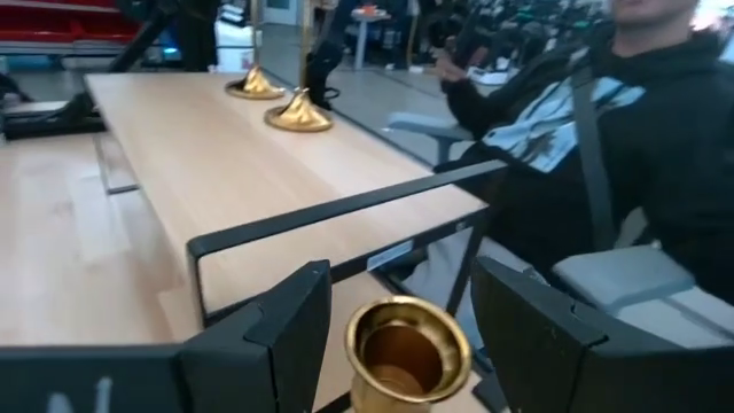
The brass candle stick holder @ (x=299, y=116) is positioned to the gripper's left.
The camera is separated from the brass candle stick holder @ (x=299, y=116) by 352 mm.
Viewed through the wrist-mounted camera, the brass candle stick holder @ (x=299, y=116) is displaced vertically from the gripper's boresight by 18 mm up.
